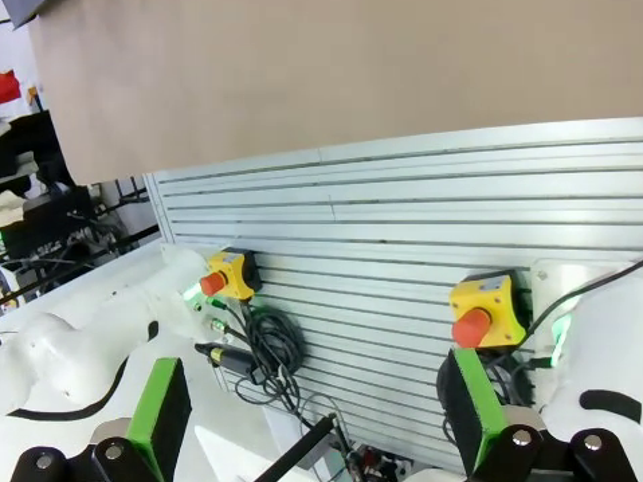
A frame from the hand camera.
1. Please tell me the depth of point [365, 11] as seen from the camera. Measure in inches. Tell me briefly.
Relative to the camera, point [365, 11] sits at a depth of 15.9 inches.
2. Pick the farther one: point [363, 304] or point [167, 297]. Tell me briefly.
Of point [363, 304] and point [167, 297], the more remote from the camera is point [167, 297].
3. Camera-to-point [231, 438] range? Measure in inches. Tell me briefly.
In this image, the depth of point [231, 438] is roughly 43.7 inches.
